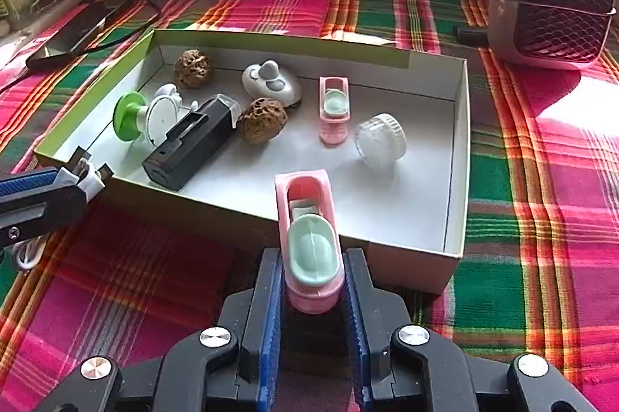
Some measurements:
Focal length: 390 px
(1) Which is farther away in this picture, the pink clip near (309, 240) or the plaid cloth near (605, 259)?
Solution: Between the pink clip near (309, 240) and the plaid cloth near (605, 259), the one lying at greater depth is the plaid cloth.
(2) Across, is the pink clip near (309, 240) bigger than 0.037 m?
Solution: nope
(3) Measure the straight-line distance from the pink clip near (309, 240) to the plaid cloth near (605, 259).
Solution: The plaid cloth near (605, 259) lies at a distance from the pink clip near (309, 240) of about 17.4 cm.
